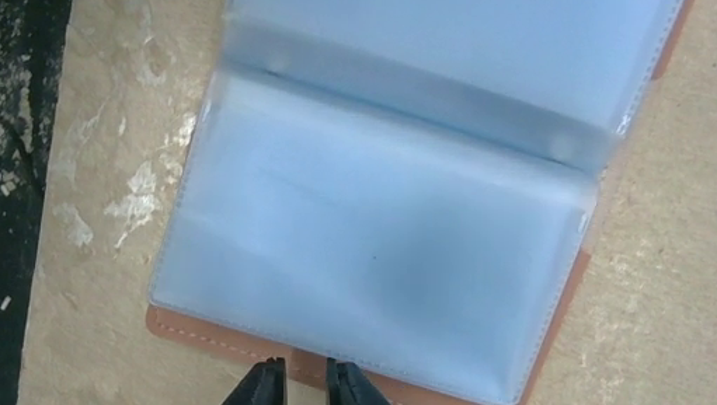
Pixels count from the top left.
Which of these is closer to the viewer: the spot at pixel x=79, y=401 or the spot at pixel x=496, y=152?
The spot at pixel x=496, y=152

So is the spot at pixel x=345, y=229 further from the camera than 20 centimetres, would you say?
No

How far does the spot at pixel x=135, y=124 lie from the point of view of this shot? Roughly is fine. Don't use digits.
Sixteen centimetres

